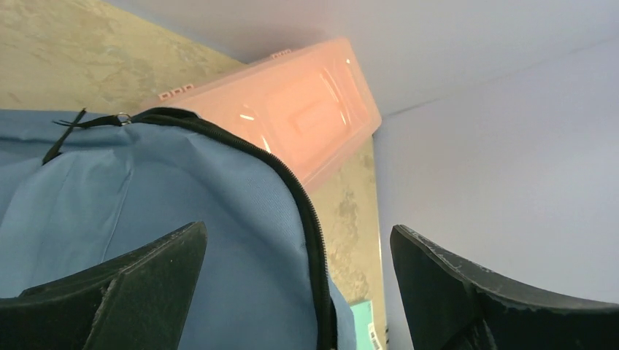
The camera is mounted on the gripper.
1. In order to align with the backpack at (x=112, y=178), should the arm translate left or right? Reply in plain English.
Left!
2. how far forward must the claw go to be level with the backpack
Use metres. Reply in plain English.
Estimated 0.091 metres.
